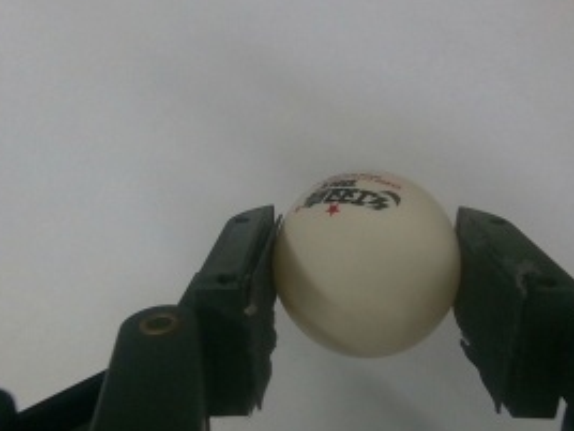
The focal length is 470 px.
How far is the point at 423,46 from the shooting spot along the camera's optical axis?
8.63 inches

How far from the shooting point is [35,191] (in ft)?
0.661

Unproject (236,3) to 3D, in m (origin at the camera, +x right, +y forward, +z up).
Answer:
(-0.024, 0.232, 0.105)

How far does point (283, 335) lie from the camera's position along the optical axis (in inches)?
6.93

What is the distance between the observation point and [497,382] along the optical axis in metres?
0.076

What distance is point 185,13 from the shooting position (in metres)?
0.231

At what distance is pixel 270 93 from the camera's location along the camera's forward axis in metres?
0.213

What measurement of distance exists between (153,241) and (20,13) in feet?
0.455

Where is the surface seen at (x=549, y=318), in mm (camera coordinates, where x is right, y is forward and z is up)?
(40, 69, -16)

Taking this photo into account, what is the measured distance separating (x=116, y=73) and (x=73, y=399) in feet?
0.607

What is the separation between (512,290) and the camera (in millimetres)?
72

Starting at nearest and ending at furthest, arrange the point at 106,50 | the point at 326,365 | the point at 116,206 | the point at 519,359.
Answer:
the point at 519,359, the point at 326,365, the point at 116,206, the point at 106,50

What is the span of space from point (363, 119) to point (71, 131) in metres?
0.128

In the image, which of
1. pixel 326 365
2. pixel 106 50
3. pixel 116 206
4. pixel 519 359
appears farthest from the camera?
pixel 106 50

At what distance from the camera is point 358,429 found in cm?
16.3

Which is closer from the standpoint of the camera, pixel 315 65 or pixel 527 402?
pixel 527 402

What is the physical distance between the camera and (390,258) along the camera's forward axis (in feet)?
0.253

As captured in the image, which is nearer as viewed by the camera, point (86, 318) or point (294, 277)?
point (294, 277)

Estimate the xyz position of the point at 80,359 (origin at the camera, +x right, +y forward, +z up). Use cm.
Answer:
(-7.6, 17.7, -5.3)

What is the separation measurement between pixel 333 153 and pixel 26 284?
13.3cm

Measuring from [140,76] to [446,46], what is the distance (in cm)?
14.5

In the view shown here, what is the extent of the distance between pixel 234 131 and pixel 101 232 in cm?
6.9

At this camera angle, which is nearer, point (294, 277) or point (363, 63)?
point (294, 277)
